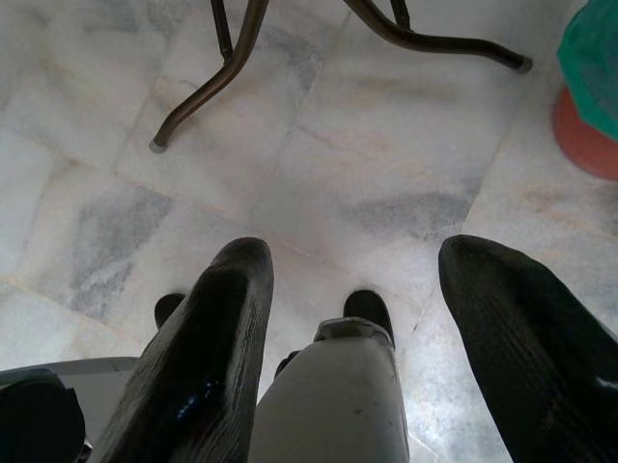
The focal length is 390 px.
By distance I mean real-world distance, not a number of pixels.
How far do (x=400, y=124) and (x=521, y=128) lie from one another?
0.647 ft

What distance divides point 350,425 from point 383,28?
466mm

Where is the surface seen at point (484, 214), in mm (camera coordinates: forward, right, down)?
(619, 282, -19)

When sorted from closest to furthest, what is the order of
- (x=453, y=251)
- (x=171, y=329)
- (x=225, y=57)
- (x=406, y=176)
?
(x=171, y=329), (x=453, y=251), (x=225, y=57), (x=406, y=176)

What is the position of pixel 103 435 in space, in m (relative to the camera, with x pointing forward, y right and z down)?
(0.054, -0.029, 0.029)

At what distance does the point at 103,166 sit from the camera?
2.368 ft

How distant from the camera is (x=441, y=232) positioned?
0.622m

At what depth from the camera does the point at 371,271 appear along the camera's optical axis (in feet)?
2.057

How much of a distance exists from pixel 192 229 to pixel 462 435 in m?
0.543

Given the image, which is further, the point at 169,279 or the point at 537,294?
the point at 169,279

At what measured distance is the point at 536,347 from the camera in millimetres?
61

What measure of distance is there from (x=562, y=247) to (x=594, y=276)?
2.45 inches

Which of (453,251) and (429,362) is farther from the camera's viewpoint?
(429,362)

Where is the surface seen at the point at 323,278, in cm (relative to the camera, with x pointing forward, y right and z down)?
(63.6, 2.3, 8.6)

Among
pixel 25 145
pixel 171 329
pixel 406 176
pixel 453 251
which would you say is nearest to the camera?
pixel 171 329

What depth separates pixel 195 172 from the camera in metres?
0.692

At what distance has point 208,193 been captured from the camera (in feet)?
2.243

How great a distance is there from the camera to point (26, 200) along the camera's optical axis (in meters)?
0.732

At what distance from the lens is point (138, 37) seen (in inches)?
29.98

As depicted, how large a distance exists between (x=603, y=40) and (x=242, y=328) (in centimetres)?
53.2

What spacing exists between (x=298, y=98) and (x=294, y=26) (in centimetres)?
14.0

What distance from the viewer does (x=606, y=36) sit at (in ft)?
1.353

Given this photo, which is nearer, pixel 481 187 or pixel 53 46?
pixel 481 187
